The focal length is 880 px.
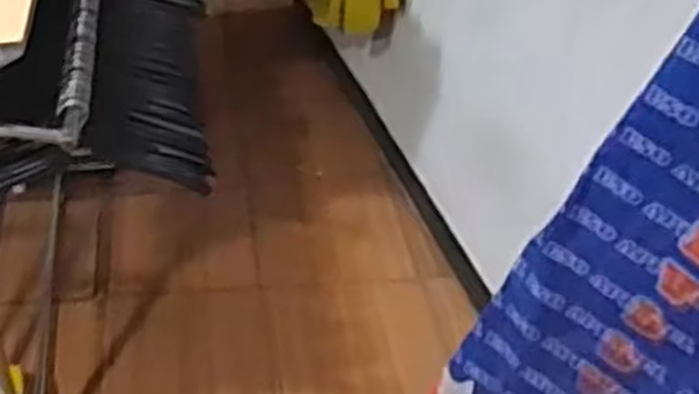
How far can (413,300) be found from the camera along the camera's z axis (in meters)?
2.14

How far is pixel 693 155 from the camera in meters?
1.22

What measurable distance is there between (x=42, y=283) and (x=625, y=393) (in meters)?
1.36

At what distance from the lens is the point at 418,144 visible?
234.5 cm

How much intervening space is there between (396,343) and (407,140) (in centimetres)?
66.0

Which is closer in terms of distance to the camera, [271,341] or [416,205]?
[271,341]

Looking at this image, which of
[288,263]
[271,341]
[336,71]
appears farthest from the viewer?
[336,71]

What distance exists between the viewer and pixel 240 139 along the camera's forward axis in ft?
8.30

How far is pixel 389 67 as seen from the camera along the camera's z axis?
2625 mm

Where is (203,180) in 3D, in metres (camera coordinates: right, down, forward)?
(-0.240, -0.027, 1.434)

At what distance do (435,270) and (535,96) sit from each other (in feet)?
1.53

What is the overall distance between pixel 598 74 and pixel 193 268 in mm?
1002

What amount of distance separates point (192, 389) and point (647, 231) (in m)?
1.02

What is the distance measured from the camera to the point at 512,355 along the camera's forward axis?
59.57 inches

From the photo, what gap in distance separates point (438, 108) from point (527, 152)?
0.28 meters

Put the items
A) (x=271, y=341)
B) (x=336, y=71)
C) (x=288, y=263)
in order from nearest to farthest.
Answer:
(x=271, y=341) < (x=288, y=263) < (x=336, y=71)

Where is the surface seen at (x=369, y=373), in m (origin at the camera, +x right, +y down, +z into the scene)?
(0.032, 0.372, 1.957)

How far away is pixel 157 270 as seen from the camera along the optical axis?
2180 mm

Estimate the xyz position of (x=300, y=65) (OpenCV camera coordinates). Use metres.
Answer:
(-0.160, -0.415, 2.809)

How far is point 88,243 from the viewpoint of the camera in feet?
7.42

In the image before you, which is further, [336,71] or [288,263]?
[336,71]

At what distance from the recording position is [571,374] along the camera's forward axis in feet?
4.80
